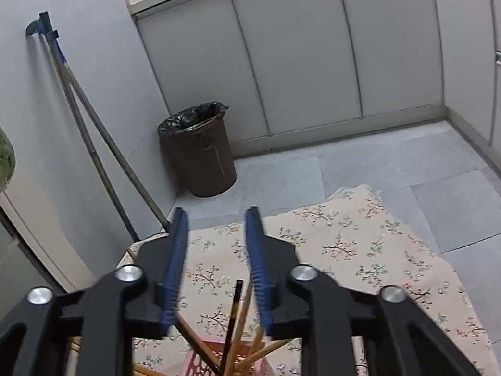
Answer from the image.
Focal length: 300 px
Give me the width of the dark bin, please. Measure in meters. Answer: 0.230
Whats the length of the dark bin
Measure in meters. Answer: 0.369
Estimate how far the dark bin at (194,137) lies from the floral cloth at (346,235) in the physical scene. Measure in meters. Answer: 0.688
